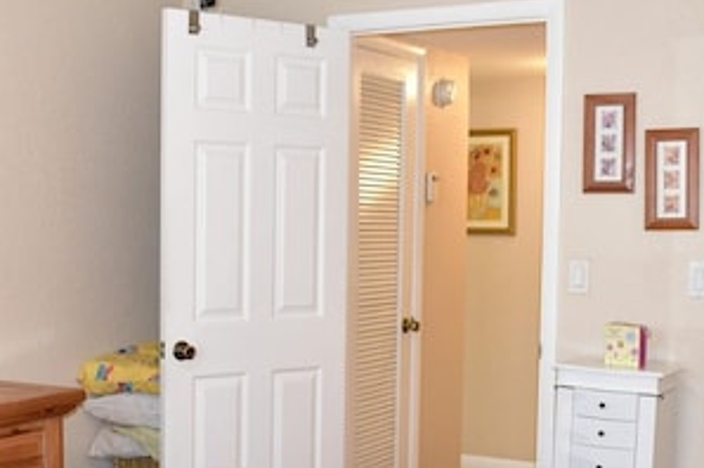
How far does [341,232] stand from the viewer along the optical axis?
445cm

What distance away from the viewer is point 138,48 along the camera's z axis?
4565 mm

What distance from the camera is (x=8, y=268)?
3.93 meters

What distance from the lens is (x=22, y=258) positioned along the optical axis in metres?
3.99

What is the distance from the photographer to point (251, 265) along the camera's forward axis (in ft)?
13.8

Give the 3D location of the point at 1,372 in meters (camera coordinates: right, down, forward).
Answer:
(-1.20, 0.47, 3.90)

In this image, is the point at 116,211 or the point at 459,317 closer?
the point at 116,211

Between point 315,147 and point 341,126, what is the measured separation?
155 millimetres

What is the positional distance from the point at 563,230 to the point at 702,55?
2.38 ft

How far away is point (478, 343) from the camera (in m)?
6.68

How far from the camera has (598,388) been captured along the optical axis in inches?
153

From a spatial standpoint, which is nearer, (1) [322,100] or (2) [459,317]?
(1) [322,100]

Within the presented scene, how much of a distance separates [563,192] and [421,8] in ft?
2.84

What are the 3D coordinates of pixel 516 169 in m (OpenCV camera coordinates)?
(0.90, -0.36, 6.62)

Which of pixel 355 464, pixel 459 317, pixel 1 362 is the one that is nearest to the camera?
pixel 1 362

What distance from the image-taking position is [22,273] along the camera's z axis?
3992 millimetres

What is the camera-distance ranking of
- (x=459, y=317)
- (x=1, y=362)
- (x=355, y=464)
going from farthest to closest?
(x=459, y=317), (x=355, y=464), (x=1, y=362)

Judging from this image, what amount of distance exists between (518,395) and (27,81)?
357 centimetres

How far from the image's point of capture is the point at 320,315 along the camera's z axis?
439 cm

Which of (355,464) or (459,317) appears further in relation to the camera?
(459,317)

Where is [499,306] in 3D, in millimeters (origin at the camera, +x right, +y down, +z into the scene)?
(817, 405, 6609)

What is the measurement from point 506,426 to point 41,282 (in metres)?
3.32

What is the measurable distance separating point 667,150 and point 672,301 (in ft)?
1.66
